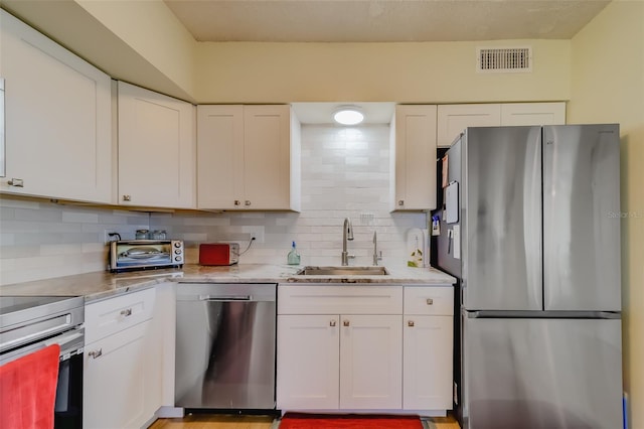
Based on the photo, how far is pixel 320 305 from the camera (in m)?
1.81

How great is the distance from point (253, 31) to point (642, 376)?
124 inches

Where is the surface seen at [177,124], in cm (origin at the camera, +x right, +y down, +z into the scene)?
(-106, -66, 208)

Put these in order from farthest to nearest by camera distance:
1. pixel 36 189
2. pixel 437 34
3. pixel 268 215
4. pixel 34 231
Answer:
pixel 268 215, pixel 437 34, pixel 34 231, pixel 36 189

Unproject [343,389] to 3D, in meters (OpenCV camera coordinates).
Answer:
(0.14, 1.10, 1.79)

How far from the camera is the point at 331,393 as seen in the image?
70.6 inches

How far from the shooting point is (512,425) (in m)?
1.58

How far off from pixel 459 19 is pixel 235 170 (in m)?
1.86

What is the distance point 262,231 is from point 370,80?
4.95 feet

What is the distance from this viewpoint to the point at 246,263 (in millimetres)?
2492

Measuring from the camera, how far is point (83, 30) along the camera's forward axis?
54.2 inches

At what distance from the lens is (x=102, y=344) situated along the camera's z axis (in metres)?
1.37

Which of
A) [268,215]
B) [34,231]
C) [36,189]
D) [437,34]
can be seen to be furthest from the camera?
[268,215]

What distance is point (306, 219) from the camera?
2.53m

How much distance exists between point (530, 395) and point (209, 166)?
251 centimetres

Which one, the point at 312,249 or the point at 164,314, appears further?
the point at 312,249

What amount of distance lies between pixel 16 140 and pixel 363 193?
215cm

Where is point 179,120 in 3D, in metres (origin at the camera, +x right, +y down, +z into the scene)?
(-1.05, -0.69, 2.09)

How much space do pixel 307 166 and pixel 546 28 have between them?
1979 mm

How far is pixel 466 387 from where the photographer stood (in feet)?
5.29

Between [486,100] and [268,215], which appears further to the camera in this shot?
[268,215]

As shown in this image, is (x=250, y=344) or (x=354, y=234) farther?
(x=354, y=234)

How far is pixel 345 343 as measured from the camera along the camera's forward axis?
1.79 metres
